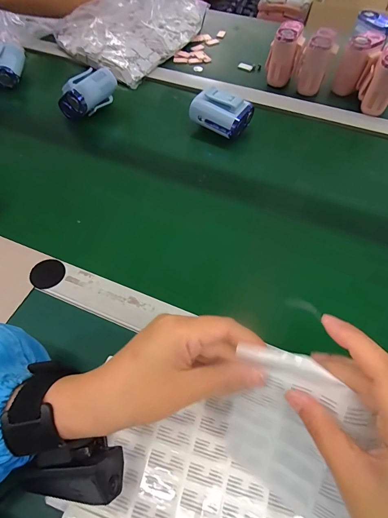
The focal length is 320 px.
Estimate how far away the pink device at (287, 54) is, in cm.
55.8
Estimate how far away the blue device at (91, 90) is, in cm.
50.6
